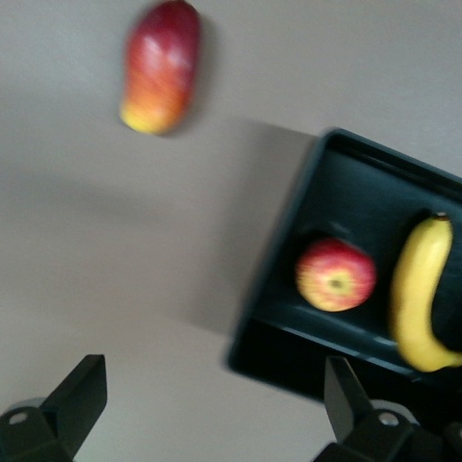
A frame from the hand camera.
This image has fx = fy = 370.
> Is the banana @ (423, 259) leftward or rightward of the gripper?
Looks like right.
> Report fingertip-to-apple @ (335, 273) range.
Estimated at 21.9 centimetres.
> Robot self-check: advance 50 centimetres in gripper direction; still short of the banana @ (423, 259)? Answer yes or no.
no
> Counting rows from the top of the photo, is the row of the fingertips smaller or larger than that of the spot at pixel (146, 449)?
The row number is smaller for the fingertips.
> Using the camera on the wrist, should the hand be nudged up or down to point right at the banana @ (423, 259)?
Up, in its own frame.
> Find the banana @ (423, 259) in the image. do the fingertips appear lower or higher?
The fingertips are lower in the image.
